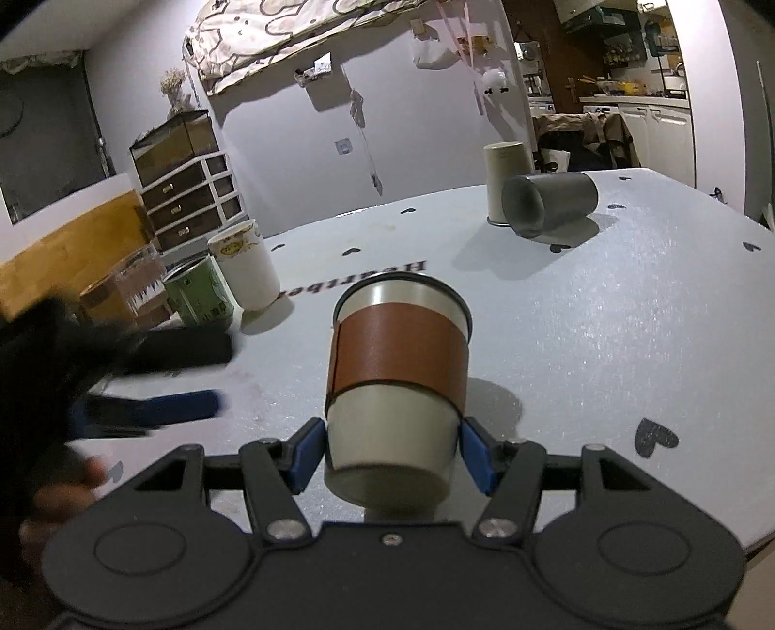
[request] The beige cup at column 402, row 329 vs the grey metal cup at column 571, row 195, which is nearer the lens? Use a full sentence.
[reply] Of the beige cup at column 402, row 329 and the grey metal cup at column 571, row 195, the camera is closer to the beige cup.
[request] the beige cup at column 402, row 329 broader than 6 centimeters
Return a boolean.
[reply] False
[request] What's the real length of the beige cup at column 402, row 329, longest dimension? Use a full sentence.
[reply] Tip to tip, the beige cup at column 402, row 329 measures about 10 centimeters.
